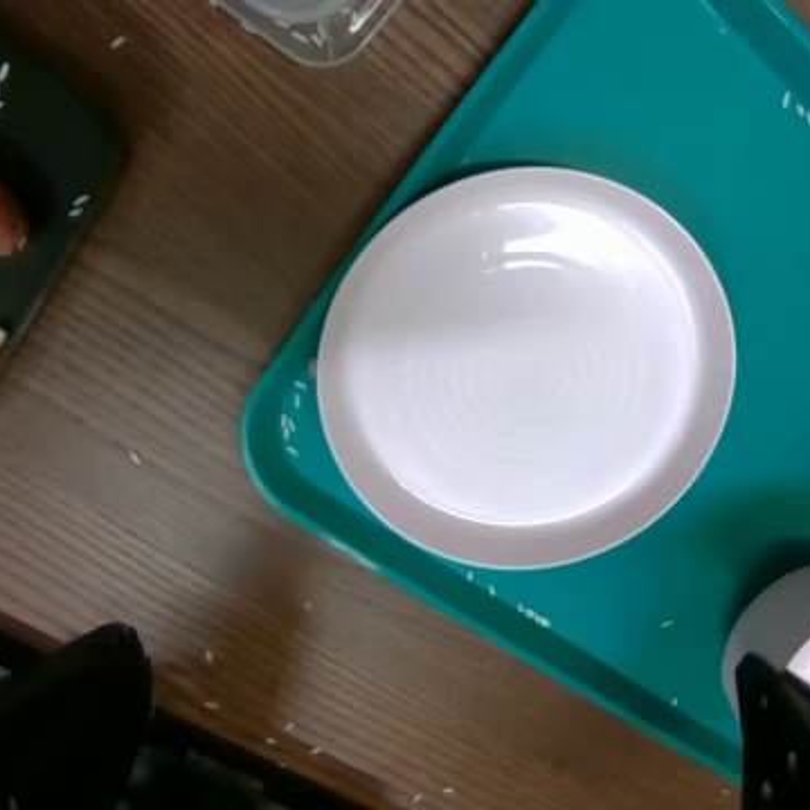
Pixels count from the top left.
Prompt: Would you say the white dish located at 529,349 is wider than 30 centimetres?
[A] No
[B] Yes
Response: A

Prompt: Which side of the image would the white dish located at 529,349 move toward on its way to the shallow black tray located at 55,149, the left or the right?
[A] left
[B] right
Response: A

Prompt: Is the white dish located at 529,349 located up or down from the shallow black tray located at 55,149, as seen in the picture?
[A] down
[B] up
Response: A

